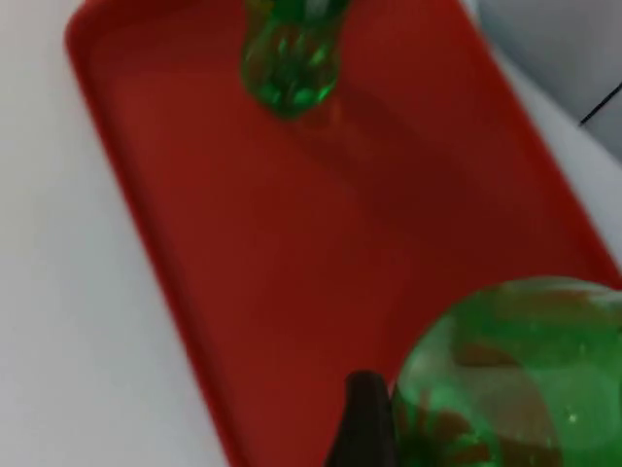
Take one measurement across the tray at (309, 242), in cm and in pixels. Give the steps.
Real size ≈ 24.9 cm
Edges: (150, 254), (518, 107)
Size in the image = √((518 − 150)² + (254 − 107)²) = 396 px
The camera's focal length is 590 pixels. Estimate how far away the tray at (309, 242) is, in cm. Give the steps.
Depth = focal length × real size ÷ size in the image = 590 × 24.9 ÷ 396 = 37.1 cm
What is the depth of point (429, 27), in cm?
40.9
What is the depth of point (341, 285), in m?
0.354
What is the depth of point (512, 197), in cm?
37.7
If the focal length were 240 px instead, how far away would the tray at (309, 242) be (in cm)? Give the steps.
Depth = focal length × real size ÷ size in the image = 240 × 24.9 ÷ 396 = 15.1 cm
